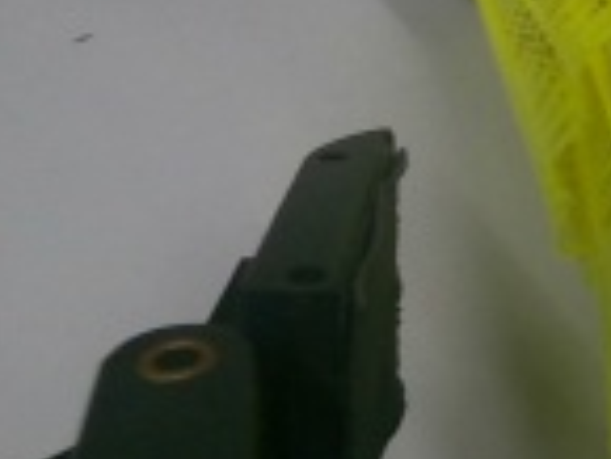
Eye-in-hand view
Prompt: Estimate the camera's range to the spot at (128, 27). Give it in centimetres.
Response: Approximately 16.2 centimetres

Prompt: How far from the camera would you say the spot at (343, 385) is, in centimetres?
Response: Approximately 7.2 centimetres

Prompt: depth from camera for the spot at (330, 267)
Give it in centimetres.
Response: Approximately 7.5 centimetres

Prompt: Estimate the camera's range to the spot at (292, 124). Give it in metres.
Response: Approximately 0.147 metres

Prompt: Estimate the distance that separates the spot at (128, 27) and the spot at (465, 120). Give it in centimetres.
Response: Approximately 6.1 centimetres

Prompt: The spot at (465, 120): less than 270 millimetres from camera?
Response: Yes

